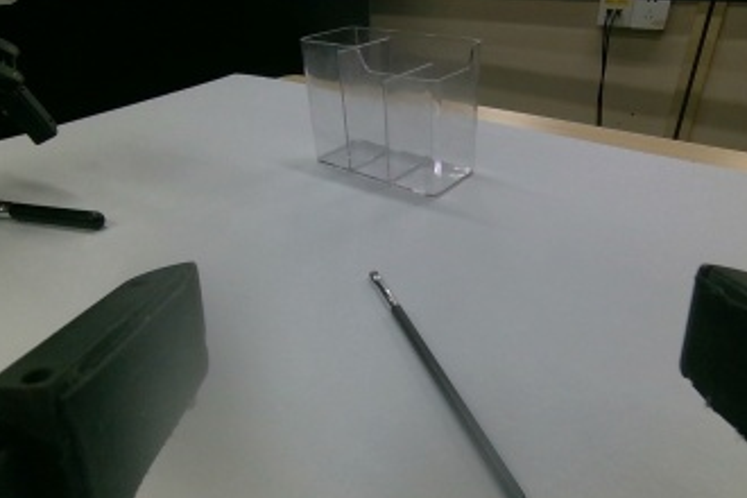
Looking at the picture, what's the actual width of the organizer? Use a full sentence.
The real-world width of the organizer is close to 5 in.
Could you figure out which of the thin dark brush and the organizer is farther away? Use a full sentence.
Of the thin dark brush and the organizer, the one sitting further away is the organizer.
